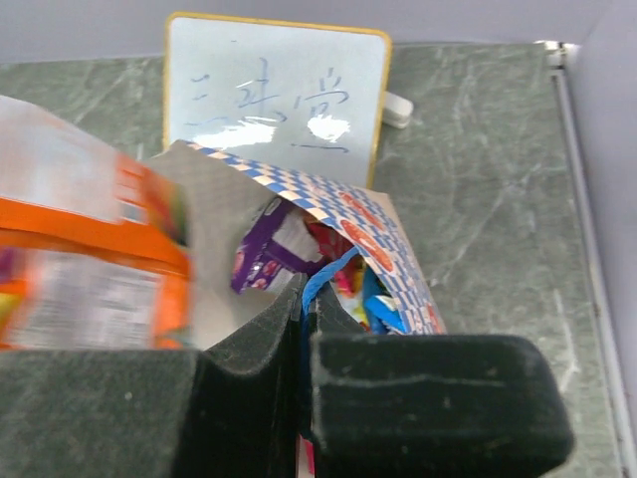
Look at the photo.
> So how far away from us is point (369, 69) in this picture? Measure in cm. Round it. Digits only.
49
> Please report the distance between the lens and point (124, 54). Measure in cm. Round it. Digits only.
67
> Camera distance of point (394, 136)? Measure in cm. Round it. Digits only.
58
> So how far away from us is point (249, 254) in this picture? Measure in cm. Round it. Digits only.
43
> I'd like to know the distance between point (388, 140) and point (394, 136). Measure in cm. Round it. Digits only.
1
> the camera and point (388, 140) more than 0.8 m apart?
nope
